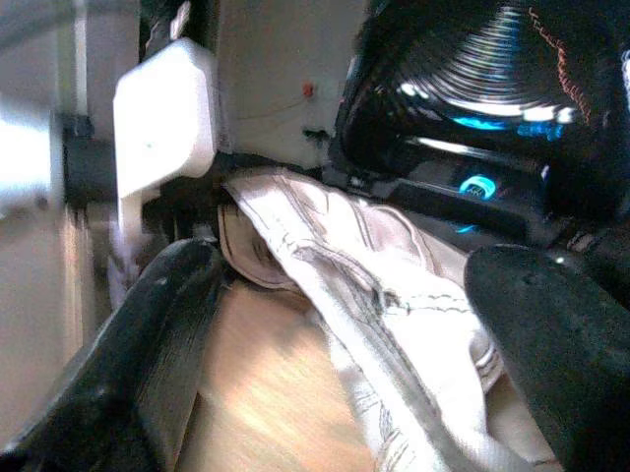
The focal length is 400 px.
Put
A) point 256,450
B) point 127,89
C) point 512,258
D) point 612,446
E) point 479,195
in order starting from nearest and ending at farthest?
point 612,446 → point 512,258 → point 127,89 → point 256,450 → point 479,195

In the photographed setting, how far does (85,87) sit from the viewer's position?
0.348 m

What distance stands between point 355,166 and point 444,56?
21.0 centimetres

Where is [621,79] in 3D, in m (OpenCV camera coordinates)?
(0.393, -0.194, 0.507)

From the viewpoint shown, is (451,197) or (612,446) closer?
(612,446)

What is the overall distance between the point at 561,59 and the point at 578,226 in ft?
0.790

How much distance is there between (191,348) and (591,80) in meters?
0.625

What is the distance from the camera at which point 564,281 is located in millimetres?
73

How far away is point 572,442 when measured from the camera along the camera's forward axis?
6.5 centimetres

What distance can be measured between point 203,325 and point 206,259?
0.015 m

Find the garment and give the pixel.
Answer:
(375, 265)

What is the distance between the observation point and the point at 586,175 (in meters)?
0.527

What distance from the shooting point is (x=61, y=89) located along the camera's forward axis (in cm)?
34.8

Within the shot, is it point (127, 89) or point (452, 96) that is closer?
point (127, 89)

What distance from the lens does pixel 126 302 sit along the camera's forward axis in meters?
0.069

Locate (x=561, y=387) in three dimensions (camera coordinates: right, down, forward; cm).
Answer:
(4.2, 2.7, 6.7)

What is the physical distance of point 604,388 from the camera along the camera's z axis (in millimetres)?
59

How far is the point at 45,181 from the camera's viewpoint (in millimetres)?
178
